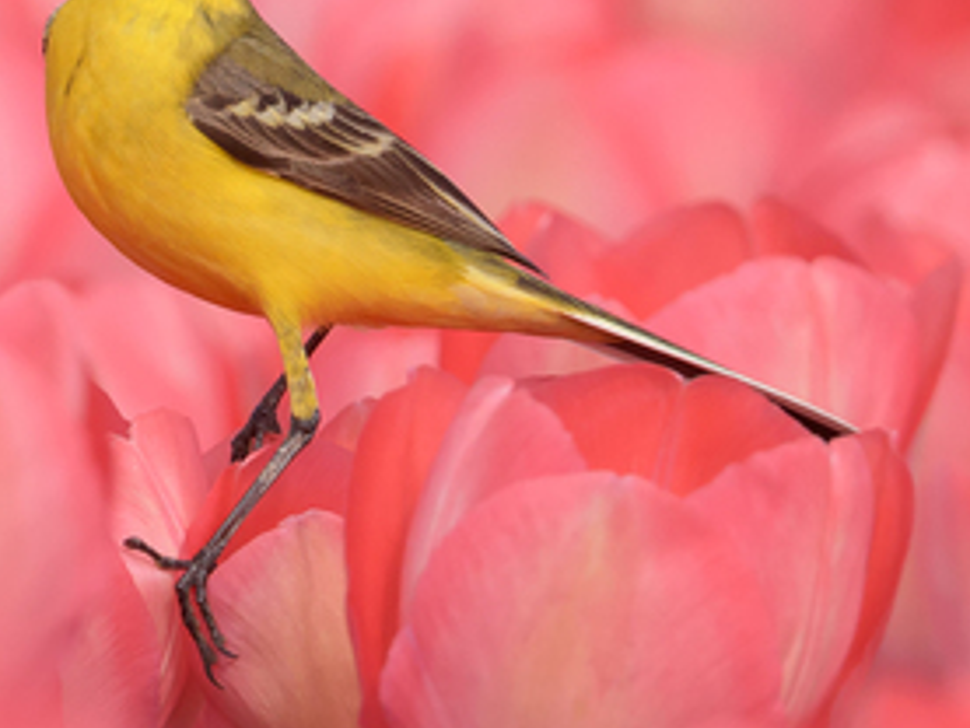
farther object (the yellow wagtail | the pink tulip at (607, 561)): the yellow wagtail
